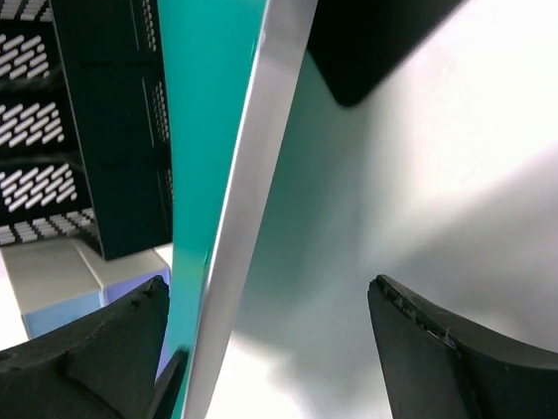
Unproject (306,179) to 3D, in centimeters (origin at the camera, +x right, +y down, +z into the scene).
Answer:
(1.6, -1.8, 23.6)

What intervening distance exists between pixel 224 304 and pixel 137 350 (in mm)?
56

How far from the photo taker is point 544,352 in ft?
0.241

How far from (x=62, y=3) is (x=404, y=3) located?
25.5 cm

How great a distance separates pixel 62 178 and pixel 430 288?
1.682ft

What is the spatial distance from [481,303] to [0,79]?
55.2 centimetres

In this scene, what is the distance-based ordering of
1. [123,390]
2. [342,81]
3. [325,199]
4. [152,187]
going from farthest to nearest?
[152,187], [325,199], [342,81], [123,390]

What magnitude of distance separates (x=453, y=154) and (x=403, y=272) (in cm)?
6.3

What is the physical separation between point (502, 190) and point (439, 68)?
0.176 feet

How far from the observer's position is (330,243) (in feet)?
0.757

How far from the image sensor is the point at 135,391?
108mm

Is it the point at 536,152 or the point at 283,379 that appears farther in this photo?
the point at 283,379

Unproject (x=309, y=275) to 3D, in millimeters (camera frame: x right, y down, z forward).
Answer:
(20, 43, 253)

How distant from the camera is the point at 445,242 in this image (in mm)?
171

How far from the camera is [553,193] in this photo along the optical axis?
0.442 ft

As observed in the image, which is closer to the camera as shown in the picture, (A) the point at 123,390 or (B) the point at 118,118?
(A) the point at 123,390

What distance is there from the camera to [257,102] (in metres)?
0.135

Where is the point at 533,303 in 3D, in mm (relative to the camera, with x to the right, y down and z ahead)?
(97, 36, 147)

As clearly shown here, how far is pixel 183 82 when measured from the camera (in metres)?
0.303

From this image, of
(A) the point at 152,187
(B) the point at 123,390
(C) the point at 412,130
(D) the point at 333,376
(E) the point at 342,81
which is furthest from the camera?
(A) the point at 152,187

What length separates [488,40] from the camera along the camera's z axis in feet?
0.461

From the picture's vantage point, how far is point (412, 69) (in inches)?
6.54

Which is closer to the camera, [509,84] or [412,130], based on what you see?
[509,84]
